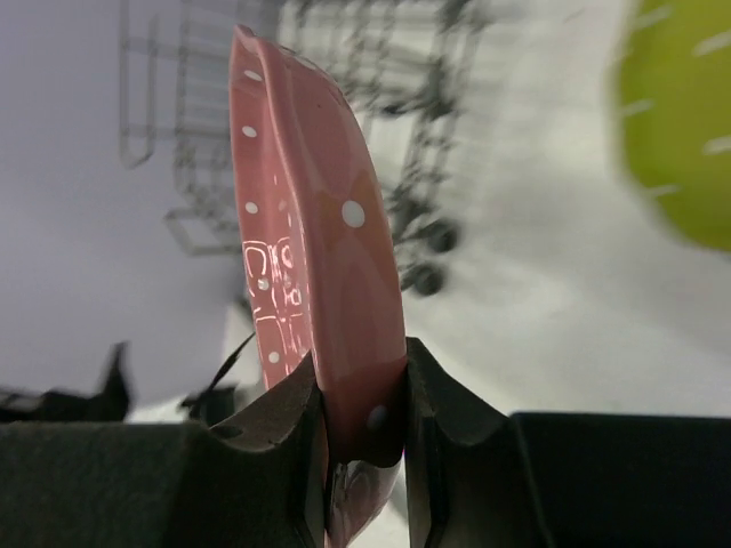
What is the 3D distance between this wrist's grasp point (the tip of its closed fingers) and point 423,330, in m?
0.338

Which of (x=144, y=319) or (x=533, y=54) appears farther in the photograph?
(x=144, y=319)

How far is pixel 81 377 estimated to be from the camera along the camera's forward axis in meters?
0.846

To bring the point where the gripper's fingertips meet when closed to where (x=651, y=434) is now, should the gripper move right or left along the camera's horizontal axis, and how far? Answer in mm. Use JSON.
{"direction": "right", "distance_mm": 23}

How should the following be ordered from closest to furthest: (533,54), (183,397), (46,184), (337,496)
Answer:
(337,496), (533,54), (46,184), (183,397)

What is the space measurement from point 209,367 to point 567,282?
0.846m

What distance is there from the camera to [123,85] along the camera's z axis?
2.324 ft

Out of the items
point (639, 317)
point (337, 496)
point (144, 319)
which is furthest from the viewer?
point (144, 319)

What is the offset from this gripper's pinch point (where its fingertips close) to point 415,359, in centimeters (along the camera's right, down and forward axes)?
(1.3, -0.2, -3.1)

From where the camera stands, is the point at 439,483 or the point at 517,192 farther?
the point at 517,192

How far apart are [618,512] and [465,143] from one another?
42.9cm

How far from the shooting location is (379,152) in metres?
0.528

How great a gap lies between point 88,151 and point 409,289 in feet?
1.920

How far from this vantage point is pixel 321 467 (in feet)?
0.347

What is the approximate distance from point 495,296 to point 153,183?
653 millimetres

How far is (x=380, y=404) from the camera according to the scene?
11.1 centimetres

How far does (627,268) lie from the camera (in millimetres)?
312

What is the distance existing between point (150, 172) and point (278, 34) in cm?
32.1

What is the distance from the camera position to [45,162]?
69.0 centimetres

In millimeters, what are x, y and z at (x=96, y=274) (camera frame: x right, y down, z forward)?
(-489, -5, 793)

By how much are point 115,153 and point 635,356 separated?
78.7 centimetres

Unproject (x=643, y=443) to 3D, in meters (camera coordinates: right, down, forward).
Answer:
(0.020, 0.012, 0.033)

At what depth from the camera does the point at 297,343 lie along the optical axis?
0.232 metres

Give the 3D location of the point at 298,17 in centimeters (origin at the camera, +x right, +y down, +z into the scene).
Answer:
(-10.3, -36.9, 63.2)

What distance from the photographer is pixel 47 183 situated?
702mm

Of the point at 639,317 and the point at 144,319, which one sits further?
the point at 144,319

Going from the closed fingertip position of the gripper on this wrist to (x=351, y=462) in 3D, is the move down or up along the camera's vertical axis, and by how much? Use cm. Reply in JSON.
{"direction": "down", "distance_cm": 2.2}
